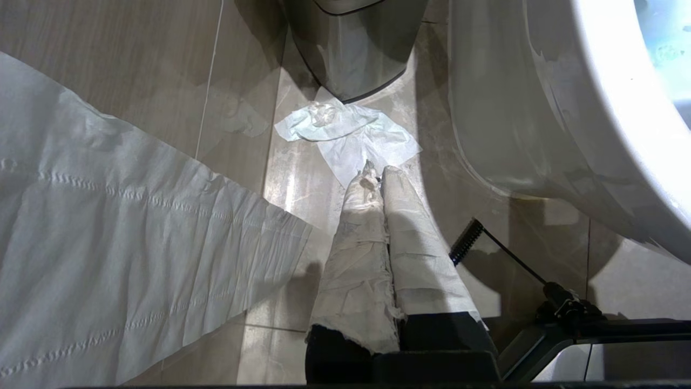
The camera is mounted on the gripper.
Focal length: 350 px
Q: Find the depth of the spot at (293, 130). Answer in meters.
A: about 0.663 m
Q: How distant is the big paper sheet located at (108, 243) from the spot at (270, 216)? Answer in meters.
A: about 0.208 m
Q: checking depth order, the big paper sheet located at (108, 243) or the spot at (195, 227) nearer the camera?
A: the big paper sheet located at (108, 243)
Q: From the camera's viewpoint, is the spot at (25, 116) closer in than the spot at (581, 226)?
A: yes
